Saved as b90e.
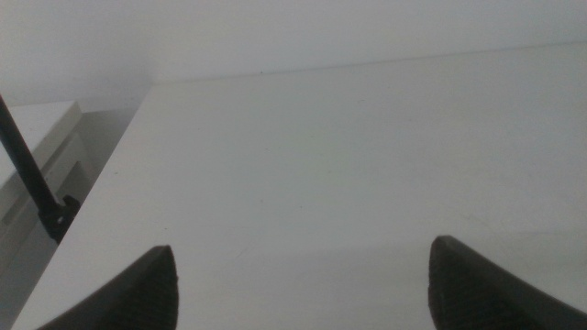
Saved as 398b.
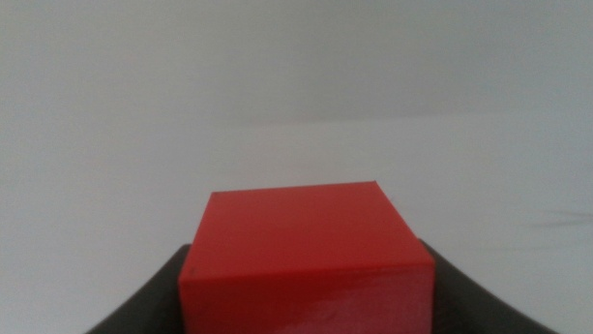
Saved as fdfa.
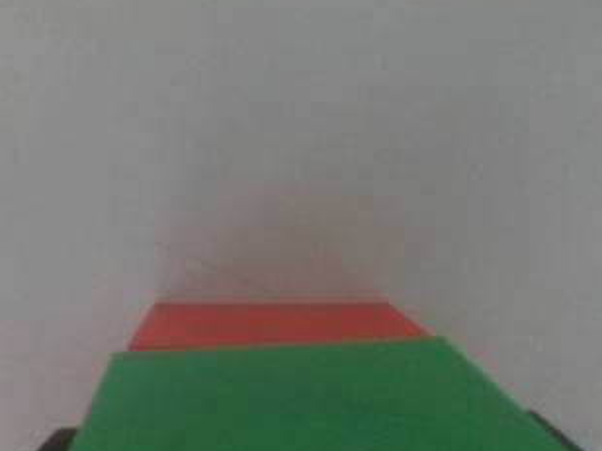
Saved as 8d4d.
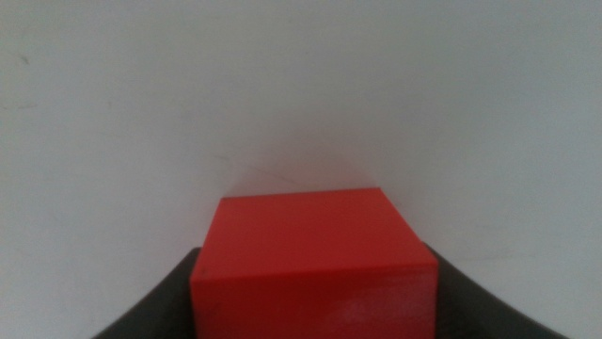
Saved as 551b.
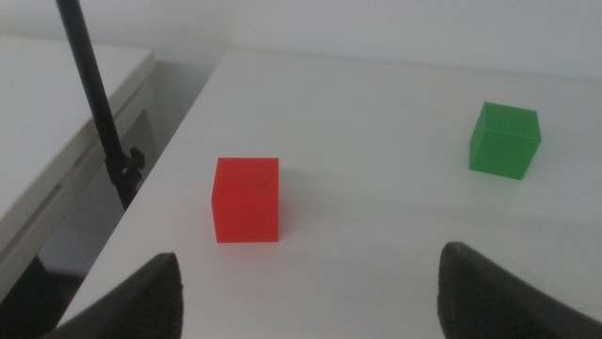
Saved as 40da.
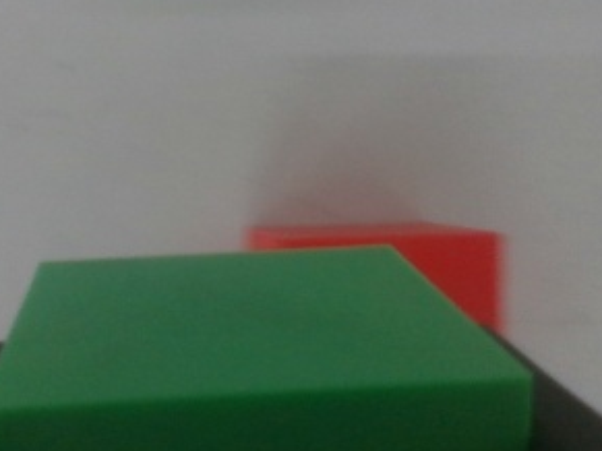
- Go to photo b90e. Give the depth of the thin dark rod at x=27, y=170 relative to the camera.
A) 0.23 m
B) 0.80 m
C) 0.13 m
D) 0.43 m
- D
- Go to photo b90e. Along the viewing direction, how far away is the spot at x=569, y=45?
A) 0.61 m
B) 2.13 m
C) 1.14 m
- A
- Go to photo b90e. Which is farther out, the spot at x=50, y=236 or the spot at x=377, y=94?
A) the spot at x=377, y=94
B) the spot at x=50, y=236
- A
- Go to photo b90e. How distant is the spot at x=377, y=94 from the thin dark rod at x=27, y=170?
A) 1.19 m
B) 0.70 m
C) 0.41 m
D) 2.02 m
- C
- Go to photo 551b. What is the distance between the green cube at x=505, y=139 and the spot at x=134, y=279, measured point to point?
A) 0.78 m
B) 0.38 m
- B
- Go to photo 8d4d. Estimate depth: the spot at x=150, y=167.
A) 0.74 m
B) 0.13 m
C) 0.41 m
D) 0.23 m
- B
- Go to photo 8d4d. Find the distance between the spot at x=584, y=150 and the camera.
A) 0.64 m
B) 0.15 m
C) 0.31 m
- B
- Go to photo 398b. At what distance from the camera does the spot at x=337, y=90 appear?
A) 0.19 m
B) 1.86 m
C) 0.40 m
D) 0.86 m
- A
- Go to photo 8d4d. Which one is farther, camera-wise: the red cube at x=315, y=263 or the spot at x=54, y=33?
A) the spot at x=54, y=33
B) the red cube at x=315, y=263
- A
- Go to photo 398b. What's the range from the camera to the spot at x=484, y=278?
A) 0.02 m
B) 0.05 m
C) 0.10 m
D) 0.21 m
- D
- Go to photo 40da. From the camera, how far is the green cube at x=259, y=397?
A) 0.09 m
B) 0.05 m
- A
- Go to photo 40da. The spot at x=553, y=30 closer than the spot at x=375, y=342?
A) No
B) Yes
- A
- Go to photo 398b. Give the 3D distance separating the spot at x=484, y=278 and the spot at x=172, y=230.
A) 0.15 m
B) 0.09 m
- A
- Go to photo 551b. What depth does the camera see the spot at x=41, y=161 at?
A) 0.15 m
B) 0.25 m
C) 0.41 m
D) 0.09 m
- C
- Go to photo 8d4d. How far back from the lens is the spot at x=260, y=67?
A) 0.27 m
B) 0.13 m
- B
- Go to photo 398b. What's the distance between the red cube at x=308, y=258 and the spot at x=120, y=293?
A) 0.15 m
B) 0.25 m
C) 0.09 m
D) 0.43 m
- A
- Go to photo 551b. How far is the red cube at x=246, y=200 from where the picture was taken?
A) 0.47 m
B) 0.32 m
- B
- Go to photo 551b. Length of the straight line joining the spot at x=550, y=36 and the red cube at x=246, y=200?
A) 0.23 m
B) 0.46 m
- B
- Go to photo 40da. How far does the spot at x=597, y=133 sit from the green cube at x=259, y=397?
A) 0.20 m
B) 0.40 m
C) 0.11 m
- A
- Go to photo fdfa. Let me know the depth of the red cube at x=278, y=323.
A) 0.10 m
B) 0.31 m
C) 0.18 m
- C
